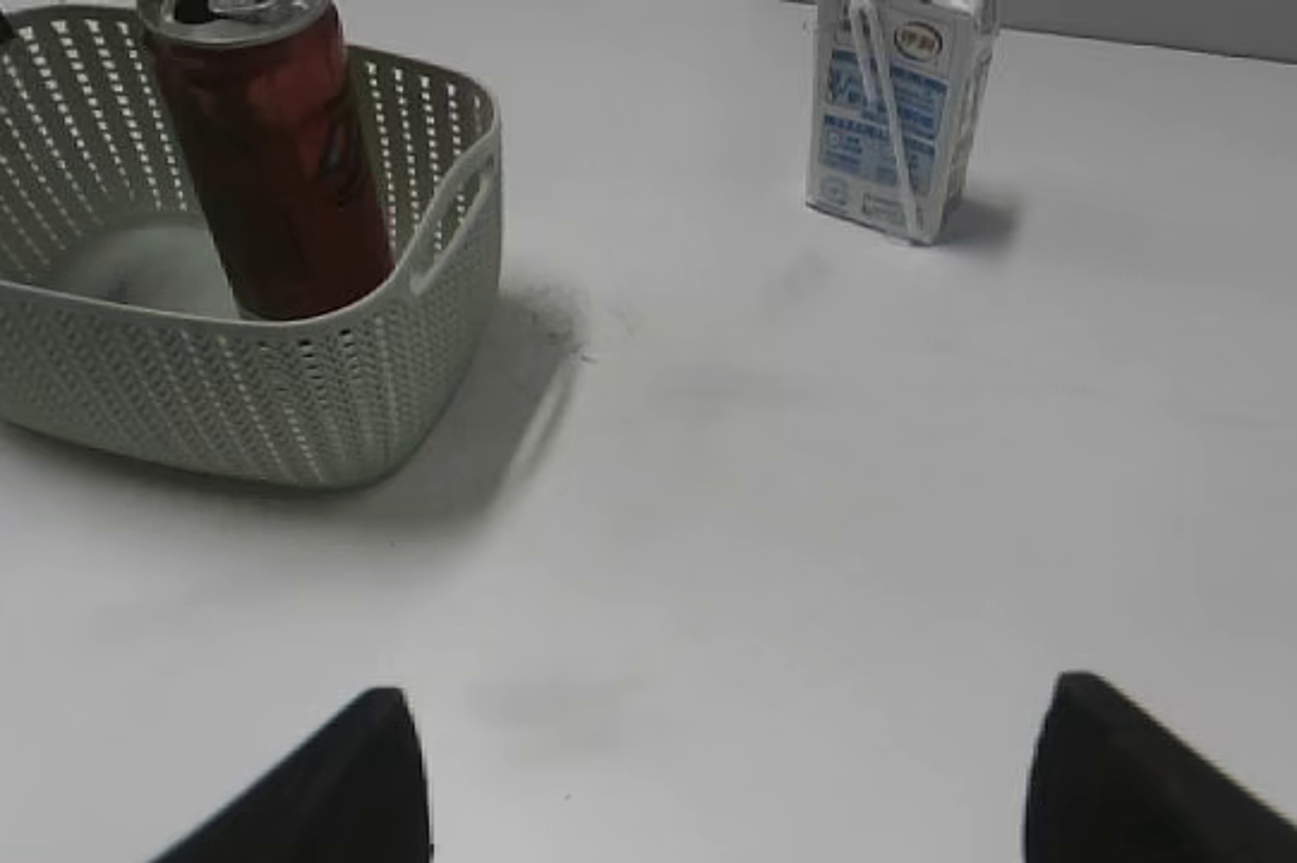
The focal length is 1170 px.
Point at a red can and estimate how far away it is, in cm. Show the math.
Location: (252, 73)
Edges: (190, 167), (358, 125)
Size in pixels = √((358 − 190)² + (167 − 125)²) = 173 px
Actual size ≈ 5.0 cm
Depth = focal length × actual size / size in pixels = 1170 × 5.0 / 173 = 33.8 cm
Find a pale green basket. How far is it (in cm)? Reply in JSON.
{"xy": [113, 346], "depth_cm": 33.6}
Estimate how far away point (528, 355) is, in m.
0.450
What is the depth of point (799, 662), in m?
0.356
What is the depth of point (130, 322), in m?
0.325
